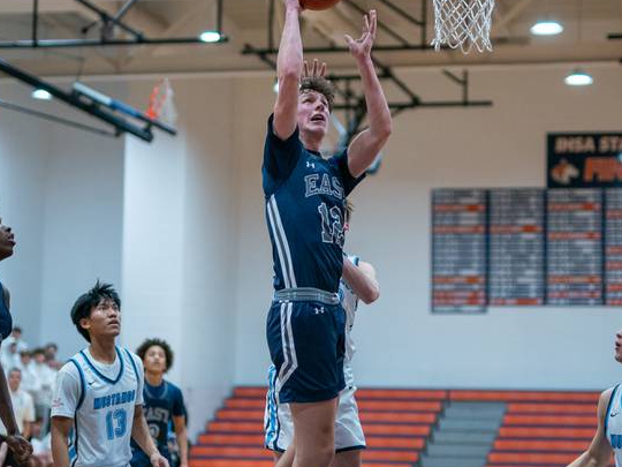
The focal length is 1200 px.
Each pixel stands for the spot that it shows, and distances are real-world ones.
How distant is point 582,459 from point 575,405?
1388 cm

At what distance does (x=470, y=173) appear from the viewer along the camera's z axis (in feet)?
66.1

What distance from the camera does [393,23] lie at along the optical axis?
19729 mm

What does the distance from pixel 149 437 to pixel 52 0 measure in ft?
30.4

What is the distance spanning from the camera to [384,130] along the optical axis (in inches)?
190

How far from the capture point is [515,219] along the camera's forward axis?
19.8m

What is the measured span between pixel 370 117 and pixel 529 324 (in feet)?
49.8

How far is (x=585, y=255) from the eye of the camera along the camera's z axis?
19471mm

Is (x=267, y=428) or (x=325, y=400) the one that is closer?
(x=325, y=400)

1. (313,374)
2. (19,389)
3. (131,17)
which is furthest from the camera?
(131,17)

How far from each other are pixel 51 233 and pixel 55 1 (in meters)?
6.97

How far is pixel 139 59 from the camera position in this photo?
1708cm

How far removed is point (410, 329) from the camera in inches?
791

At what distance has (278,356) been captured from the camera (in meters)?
4.58

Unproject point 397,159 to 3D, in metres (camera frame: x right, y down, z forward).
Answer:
(1.49, -1.26, 20.41)

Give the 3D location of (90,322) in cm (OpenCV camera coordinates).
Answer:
(-120, 48, 652)

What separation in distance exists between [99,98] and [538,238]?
8.04 metres

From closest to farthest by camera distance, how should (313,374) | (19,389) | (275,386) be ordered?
(313,374) → (275,386) → (19,389)

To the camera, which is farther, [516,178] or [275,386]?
[516,178]

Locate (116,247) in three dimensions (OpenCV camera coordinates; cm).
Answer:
(-336, 24, 2076)

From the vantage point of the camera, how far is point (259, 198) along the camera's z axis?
69.0ft

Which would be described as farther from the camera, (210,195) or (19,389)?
(210,195)

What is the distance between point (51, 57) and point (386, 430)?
8.12m
